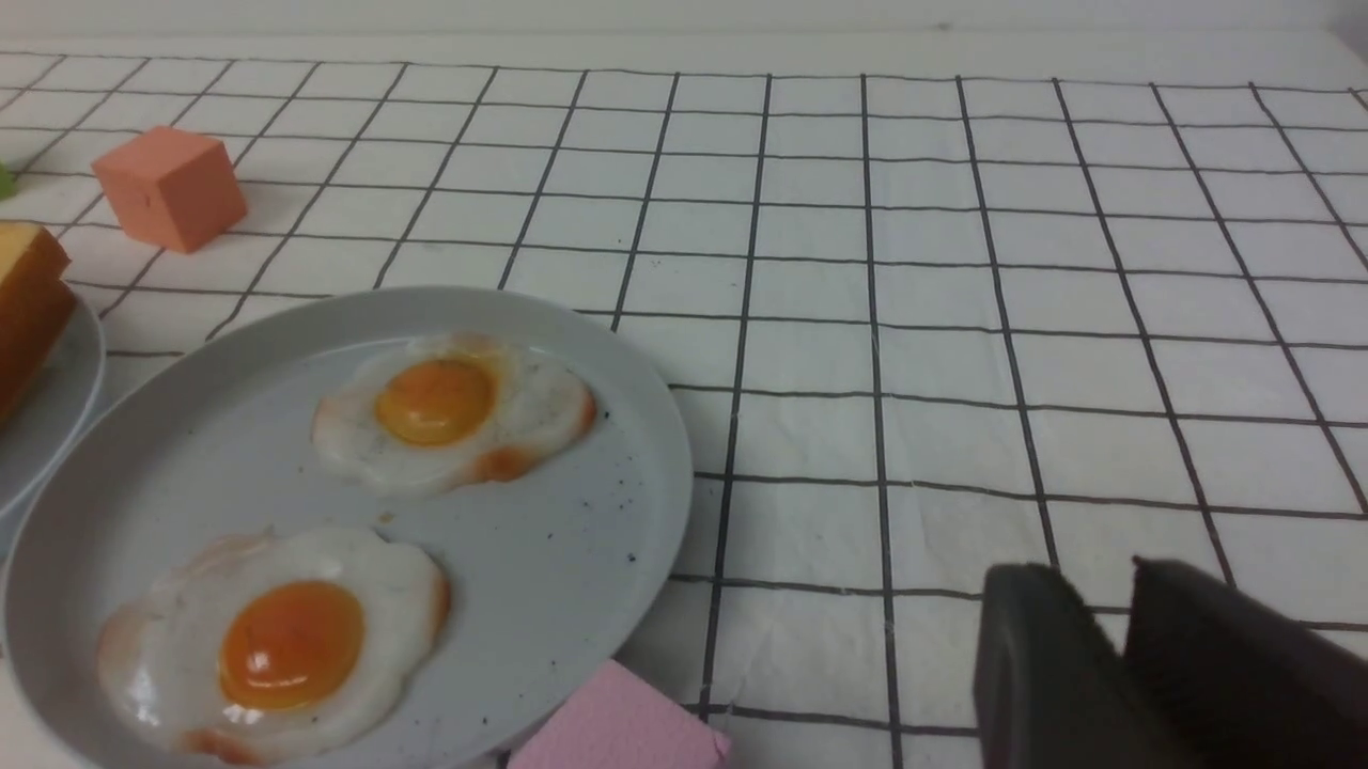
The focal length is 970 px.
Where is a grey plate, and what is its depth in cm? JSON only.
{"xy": [187, 471], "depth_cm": 30.6}
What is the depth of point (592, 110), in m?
0.480
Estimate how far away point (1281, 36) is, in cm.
52.0
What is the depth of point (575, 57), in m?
0.524
